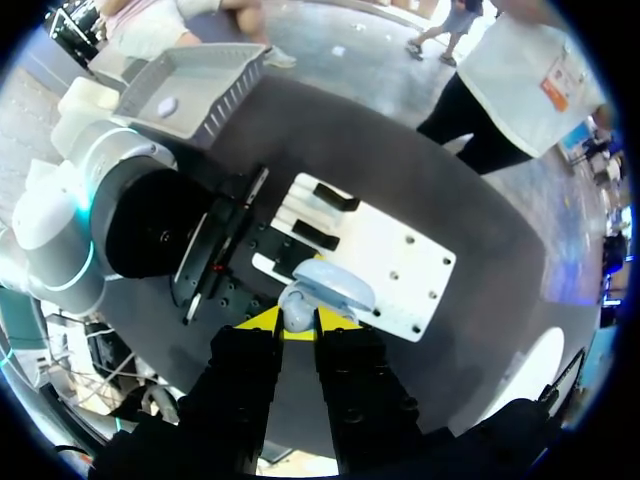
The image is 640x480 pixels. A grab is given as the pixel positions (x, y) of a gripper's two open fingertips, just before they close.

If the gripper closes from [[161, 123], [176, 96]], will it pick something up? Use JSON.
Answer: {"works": true}

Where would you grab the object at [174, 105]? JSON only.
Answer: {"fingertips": [[156, 121], [181, 97]]}

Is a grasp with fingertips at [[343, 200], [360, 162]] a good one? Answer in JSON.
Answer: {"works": false, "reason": "finger_hits_object"}

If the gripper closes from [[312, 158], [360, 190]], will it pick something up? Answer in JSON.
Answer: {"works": false, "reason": "misses"}

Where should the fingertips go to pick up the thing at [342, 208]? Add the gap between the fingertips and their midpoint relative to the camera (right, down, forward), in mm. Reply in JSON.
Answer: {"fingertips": [[305, 191], [365, 209]], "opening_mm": 90, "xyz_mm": [39, -47, 297]}

